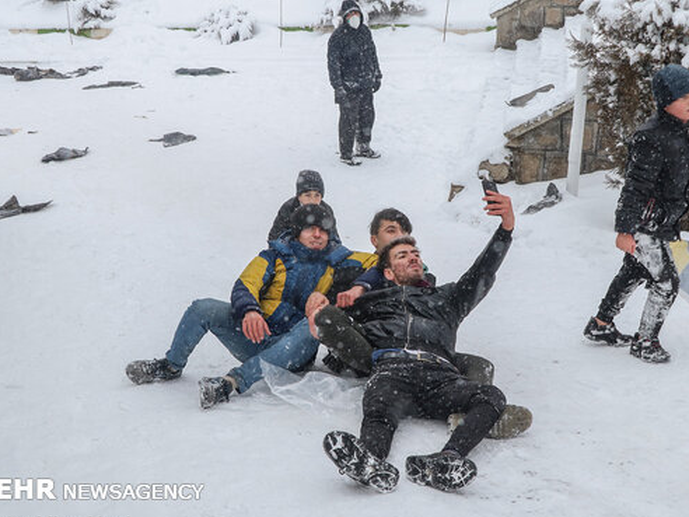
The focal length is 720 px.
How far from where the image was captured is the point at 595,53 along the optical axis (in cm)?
638

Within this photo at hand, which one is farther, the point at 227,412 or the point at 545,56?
the point at 545,56

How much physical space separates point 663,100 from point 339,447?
289 cm

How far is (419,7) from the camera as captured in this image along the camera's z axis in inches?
632

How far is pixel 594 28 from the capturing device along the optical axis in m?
6.62

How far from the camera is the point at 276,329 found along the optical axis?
14.5 feet

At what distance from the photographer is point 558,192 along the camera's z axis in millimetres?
7412

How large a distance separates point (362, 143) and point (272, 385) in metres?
6.48

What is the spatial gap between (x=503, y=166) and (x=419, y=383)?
16.5 feet

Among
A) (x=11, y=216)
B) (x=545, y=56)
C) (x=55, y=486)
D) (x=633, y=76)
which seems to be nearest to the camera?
(x=55, y=486)

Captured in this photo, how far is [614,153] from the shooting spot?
6.56 metres

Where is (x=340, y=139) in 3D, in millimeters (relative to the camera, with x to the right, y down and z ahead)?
(-45, -1608, 9749)

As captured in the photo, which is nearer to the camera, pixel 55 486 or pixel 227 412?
pixel 55 486

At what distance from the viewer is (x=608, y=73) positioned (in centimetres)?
634

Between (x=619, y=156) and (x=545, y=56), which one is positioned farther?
(x=545, y=56)

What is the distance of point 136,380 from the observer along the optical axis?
14.2 ft

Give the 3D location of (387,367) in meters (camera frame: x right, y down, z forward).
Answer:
(0.22, 0.56, 3.69)

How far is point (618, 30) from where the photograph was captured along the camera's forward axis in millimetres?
6189

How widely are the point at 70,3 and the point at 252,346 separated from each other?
53.2 feet

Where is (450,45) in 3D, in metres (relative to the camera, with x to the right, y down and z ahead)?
(2.12, -4.27, 14.39)

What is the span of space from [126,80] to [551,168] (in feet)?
29.7

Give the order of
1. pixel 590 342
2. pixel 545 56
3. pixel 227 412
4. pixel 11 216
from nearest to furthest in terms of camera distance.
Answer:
pixel 227 412
pixel 590 342
pixel 11 216
pixel 545 56

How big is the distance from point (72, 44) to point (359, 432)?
52.0 feet
